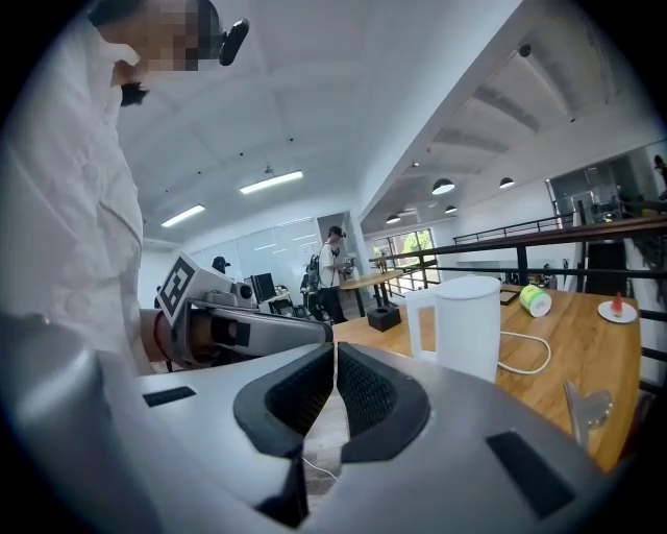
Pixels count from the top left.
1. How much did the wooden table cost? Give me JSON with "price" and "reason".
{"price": null, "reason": "The photo doesn't show what the table cost, so I can't tell."}
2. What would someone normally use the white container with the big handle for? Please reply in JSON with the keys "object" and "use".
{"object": "white container with a handle", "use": "holding and pouring liquids such as water"}
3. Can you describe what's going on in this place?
This is a bright indoor space with white walls, a sloped white ceiling and black railings. A person in white stands close by on the left beside a gripper device, and another person stands further back. On the right, a wooden table holds a few items, including a white jug-like container, a green and white cylinder, and a small plate with something red on it.
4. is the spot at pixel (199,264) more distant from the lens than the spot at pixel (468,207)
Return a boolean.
False
